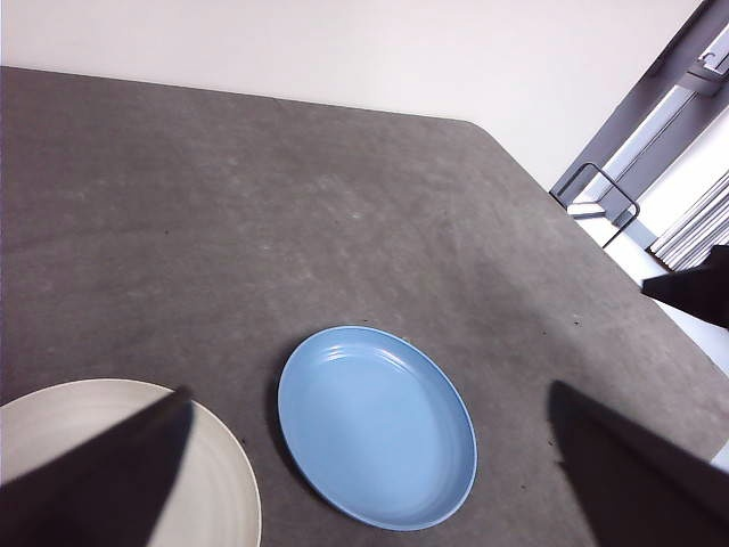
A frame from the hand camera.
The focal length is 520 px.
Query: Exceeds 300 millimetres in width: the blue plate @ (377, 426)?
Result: Nope
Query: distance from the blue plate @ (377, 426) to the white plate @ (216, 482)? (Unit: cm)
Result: 15.5 centimetres
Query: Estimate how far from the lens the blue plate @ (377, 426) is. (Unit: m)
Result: 0.483 metres
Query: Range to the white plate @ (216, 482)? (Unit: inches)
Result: 15.2 inches
